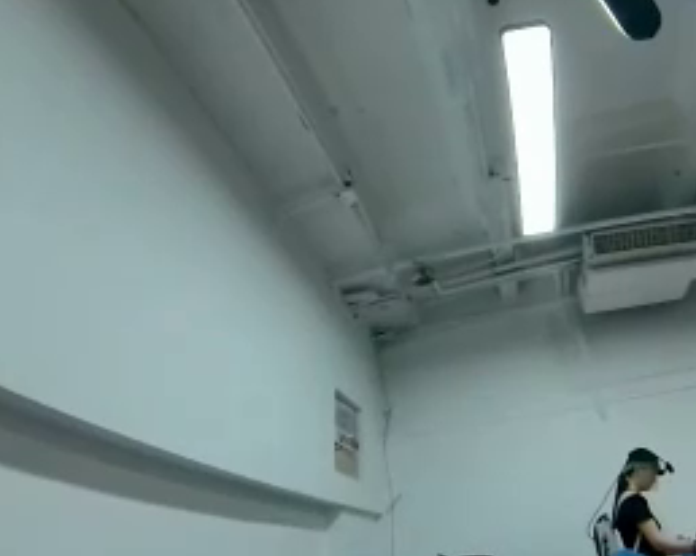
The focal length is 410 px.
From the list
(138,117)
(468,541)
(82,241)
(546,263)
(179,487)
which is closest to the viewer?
(82,241)

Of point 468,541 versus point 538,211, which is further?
point 468,541

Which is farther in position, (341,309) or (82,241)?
(341,309)

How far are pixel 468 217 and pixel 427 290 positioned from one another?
619 mm

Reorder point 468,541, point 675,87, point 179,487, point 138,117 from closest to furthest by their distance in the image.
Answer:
point 179,487 → point 138,117 → point 675,87 → point 468,541

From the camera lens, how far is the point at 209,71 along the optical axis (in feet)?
6.309

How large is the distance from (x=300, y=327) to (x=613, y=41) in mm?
2416

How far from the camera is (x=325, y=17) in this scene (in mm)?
1931

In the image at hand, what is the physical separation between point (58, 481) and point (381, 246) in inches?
85.85

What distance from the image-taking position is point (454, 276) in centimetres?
311.3

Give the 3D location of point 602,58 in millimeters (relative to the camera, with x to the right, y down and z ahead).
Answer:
(1370, -1331, 2019)

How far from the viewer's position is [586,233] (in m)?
2.591

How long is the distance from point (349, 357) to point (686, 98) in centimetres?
288.2

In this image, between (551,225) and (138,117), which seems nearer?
(138,117)

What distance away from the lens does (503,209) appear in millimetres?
2595

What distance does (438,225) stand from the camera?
293.1cm

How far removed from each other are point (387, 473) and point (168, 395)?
2.178m

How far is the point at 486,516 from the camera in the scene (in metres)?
2.439

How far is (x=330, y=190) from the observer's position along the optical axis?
2312 mm

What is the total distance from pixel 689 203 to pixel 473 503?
115.96 inches

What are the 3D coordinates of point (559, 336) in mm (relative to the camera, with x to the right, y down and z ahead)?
(1738, 418, 3044)

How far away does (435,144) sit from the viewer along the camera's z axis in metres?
2.451

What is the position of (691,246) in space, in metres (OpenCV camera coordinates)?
(2.358, -0.355, 2.311)
